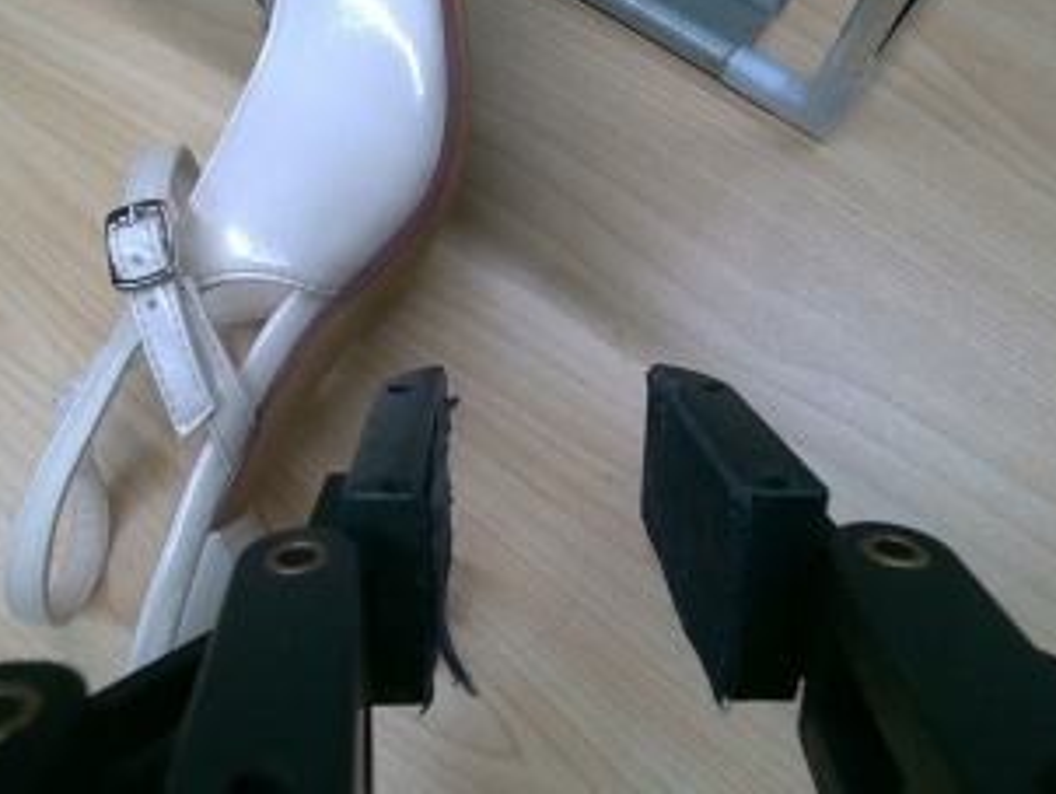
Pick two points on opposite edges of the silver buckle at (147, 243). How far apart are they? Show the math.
Actual size: about 1.1 cm
Opposite edges: (110, 248), (173, 240)
Size in the image = sqrt((173 - 110)^2 + (248 - 240)^2) = 64 px
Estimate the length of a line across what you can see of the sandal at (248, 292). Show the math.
Actual size: about 5.1 cm
Opposite edges: (114, 217), (339, 344)
Size in the image = sqrt((339 - 114)^2 + (344 - 217)^2) = 258 px
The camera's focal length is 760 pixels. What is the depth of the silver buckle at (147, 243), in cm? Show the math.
Distance from the camera = focal length * actual size / size in the image = 760 * 1.1 / 64 = 13.1 cm
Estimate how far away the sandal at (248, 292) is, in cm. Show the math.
Distance from the camera = focal length * actual size / size in the image = 760 * 5.1 / 258 = 15.0 cm
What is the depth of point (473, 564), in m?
0.20
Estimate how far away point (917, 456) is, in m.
0.20
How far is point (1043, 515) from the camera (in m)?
0.19
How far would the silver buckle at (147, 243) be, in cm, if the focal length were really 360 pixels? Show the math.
Distance from the camera = focal length * actual size / size in the image = 360 * 1.1 / 64 = 6.2 cm
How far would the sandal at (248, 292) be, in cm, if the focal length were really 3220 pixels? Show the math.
Distance from the camera = focal length * actual size / size in the image = 3220 * 5.1 / 258 = 63.7 cm
